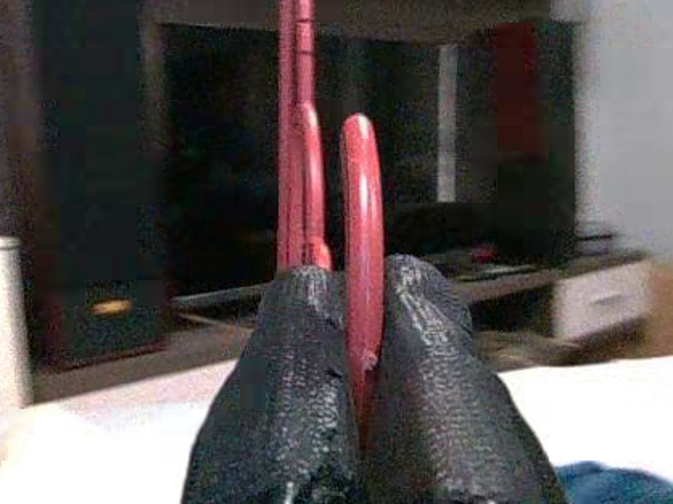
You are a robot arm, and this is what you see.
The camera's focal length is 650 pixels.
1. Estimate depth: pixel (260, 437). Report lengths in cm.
6.2cm.
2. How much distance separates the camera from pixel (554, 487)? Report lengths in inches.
2.5in.
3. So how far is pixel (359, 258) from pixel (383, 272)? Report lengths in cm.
0.6cm.
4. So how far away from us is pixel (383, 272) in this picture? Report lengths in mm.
90mm.
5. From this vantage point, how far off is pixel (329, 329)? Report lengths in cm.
7.6cm.
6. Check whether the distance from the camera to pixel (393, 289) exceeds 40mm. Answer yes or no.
Yes.
